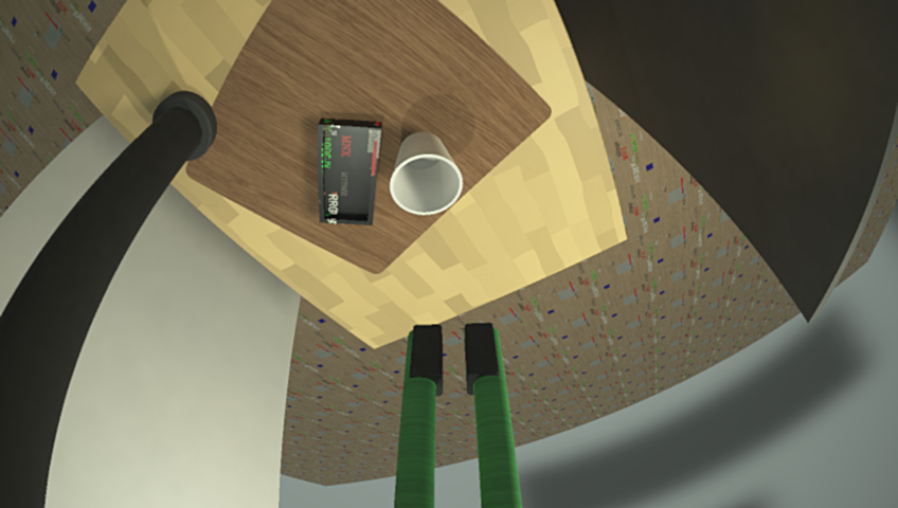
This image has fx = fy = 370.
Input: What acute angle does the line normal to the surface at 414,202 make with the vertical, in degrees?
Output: 81 degrees
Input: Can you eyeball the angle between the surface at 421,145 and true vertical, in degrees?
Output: 9 degrees
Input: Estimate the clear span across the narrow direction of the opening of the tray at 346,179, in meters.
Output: 0.06 m
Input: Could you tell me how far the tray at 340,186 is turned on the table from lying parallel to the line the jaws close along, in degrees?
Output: 78 degrees
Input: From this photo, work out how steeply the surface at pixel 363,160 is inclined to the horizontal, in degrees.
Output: 0 degrees
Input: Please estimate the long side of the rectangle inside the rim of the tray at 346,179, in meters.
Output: 0.13 m
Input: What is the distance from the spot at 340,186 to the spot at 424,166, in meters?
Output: 0.11 m
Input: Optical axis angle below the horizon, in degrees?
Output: 45 degrees
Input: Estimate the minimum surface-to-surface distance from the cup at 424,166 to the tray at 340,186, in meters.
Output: 0.02 m
